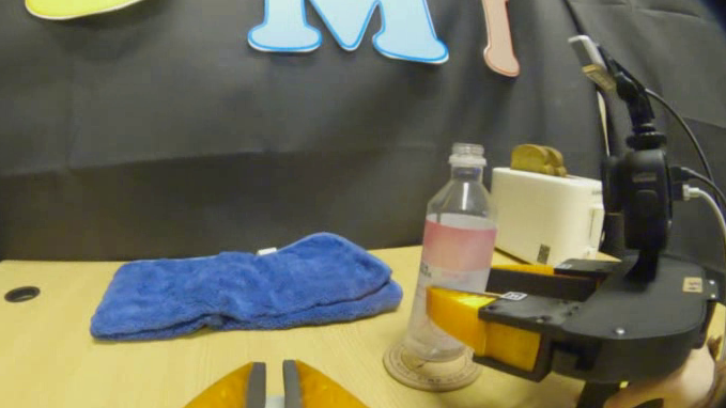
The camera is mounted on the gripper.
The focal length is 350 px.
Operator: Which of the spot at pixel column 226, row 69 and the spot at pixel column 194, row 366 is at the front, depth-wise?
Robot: In the comparison between the spot at pixel column 226, row 69 and the spot at pixel column 194, row 366, the closer to the camera is the spot at pixel column 194, row 366.
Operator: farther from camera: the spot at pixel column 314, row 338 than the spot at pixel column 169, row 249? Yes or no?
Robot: No
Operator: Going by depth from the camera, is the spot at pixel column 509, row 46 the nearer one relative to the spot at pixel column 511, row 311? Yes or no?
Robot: No
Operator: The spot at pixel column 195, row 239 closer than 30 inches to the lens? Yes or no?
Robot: Yes
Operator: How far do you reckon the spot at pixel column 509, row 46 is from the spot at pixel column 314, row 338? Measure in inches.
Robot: From the spot at pixel column 509, row 46 to the spot at pixel column 314, row 338 it is 32 inches.
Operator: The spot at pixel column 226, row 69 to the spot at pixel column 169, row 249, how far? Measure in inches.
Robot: distance from the spot at pixel column 226, row 69 to the spot at pixel column 169, row 249 is roughly 14 inches
